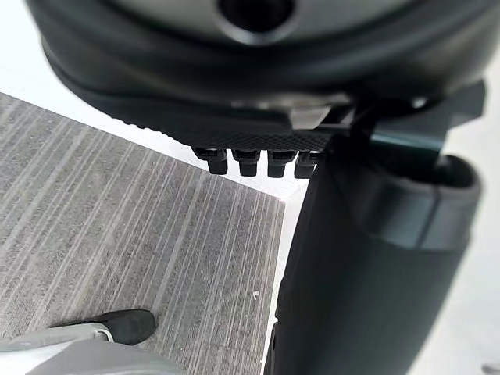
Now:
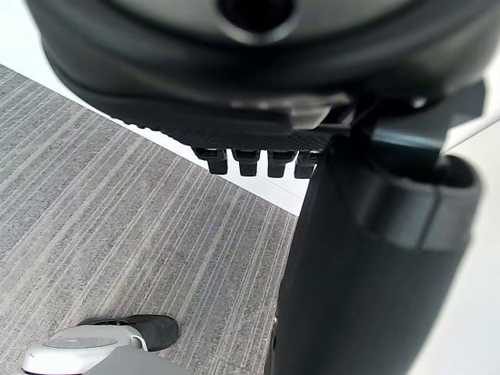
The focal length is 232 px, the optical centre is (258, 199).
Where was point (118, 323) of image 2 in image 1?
[86, 322]
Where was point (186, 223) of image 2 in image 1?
[150, 213]
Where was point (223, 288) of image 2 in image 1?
[197, 273]
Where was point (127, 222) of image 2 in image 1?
[84, 219]
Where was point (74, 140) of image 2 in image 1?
[11, 136]
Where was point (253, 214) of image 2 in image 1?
[221, 196]
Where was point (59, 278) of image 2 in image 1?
[16, 286]
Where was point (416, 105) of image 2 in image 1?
on the gripper
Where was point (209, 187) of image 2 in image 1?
[171, 172]
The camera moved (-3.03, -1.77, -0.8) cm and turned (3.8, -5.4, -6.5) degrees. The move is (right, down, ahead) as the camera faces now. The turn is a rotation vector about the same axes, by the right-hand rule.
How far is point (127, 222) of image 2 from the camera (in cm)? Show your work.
In image 1: (84, 219)
Lens distortion: small
With the camera's turn undone = (84, 219) rotated by (-3.8, 5.4, 6.5) degrees = (113, 215)
Disparity in x = 113 - 127 = -14 px
Pixels from centre = 113 - 258 = -145 px
Depth = (focal length * move right - pixels from centre * move ahead) / disparity = (232 * (-3.03) - (-145) * (-0.8)) / (-14) = (-702.96 - 116) / (-14) = -818.96 / (-14) = 58.5 cm
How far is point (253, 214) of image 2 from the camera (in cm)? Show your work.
In image 1: (221, 196)
Lens distortion: small
With the camera's turn undone = (221, 196) rotated by (-3.8, 5.4, 6.5) degrees = (243, 208)
Disparity in x = 243 - 253 = -10 px
Pixels from centre = 243 - 258 = -15 px
Depth = (focal length * move right - pixels from centre * move ahead) / disparity = (232 * (-3.03) - (-15) * (-0.8)) / (-10) = (-702.96 - 12) / (-10) = -714.96 / (-10) = 71.5 cm
